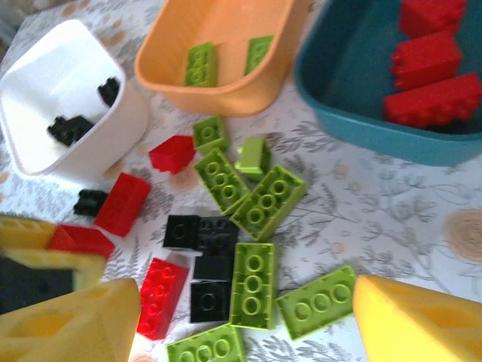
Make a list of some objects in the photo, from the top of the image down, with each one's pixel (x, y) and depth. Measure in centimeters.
red toy brick: [418, 18], 26.1 cm
orange plastic container: [180, 26], 36.3 cm
green toy brick: [258, 47], 33.4 cm
red toy brick: [436, 57], 23.3 cm
green toy brick: [202, 65], 34.1 cm
teal plastic container: [343, 67], 29.6 cm
white plastic container: [62, 73], 46.1 cm
red toy brick: [443, 102], 21.8 cm
green toy brick: [210, 133], 31.2 cm
red toy brick: [172, 155], 29.3 cm
green toy brick: [254, 161], 26.0 cm
green toy brick: [226, 188], 27.2 cm
green toy brick: [263, 211], 25.4 cm
red toy brick: [117, 215], 30.7 cm
red toy brick: [66, 237], 20.4 cm
red toy brick: [164, 281], 26.0 cm
green toy brick: [252, 299], 22.9 cm
black toy brick: [209, 302], 23.7 cm
green toy brick: [321, 303], 21.9 cm
green toy brick: [224, 343], 23.2 cm

